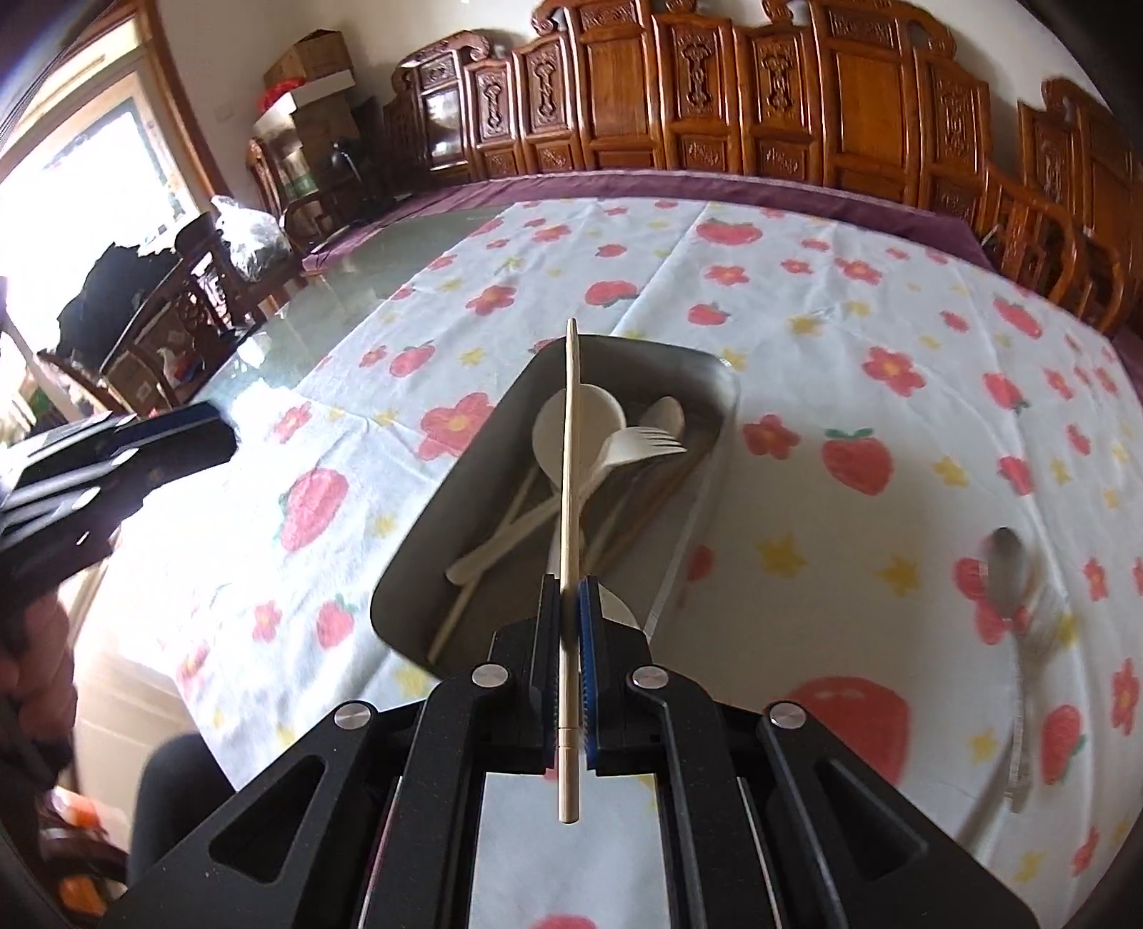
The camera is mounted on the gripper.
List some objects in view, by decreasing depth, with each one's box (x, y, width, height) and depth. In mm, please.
1. clear plastic bag: [212, 197, 79, 85]; 1237 mm
2. carved wooden chair: [246, 139, 120, 158]; 1223 mm
3. white ladle: [532, 384, 95, 106]; 243 mm
4. white plastic fork: [446, 427, 240, 159]; 228 mm
5. gray metal tray: [371, 336, 368, 339]; 207 mm

